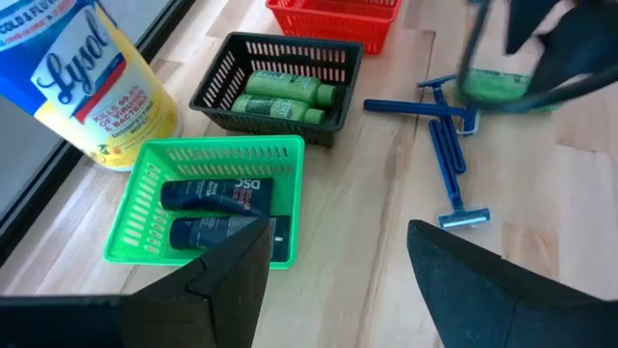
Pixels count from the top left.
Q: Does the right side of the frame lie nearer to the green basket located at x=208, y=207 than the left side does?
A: no
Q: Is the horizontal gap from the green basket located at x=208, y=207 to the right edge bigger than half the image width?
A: yes
